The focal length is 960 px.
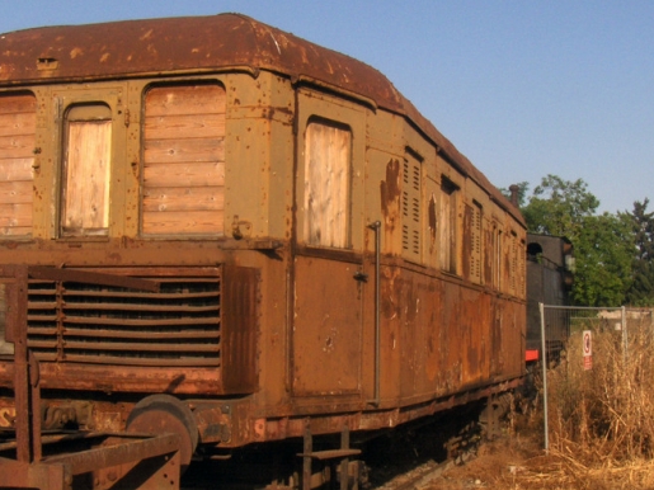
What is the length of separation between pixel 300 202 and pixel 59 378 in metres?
1.87

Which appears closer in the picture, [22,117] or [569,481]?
[22,117]

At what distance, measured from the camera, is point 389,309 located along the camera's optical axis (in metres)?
7.01

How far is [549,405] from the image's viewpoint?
12923mm

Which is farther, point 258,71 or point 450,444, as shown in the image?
point 450,444

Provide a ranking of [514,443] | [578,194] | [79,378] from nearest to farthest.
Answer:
[79,378], [514,443], [578,194]

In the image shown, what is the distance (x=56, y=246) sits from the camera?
621 centimetres

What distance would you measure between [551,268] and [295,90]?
47.1 feet

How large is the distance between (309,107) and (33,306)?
218 cm

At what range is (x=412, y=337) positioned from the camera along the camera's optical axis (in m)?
7.42

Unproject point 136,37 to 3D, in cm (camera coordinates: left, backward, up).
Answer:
(123, -635, 135)

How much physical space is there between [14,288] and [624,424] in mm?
8768

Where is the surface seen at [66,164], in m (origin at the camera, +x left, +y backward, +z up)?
(1.70, -6.36, 0.52)

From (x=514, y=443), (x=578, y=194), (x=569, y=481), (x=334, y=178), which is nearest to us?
(x=334, y=178)

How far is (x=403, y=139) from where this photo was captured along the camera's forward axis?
7311 millimetres

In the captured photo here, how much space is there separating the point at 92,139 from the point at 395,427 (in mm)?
3261

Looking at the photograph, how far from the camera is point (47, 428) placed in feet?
18.9

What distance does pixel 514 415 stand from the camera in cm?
1409

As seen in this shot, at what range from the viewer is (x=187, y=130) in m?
6.17

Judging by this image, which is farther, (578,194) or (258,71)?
(578,194)

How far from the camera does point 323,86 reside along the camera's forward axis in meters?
6.53

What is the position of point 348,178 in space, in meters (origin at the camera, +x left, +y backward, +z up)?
(-0.15, -6.77, 0.47)

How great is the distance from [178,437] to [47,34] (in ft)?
10.0
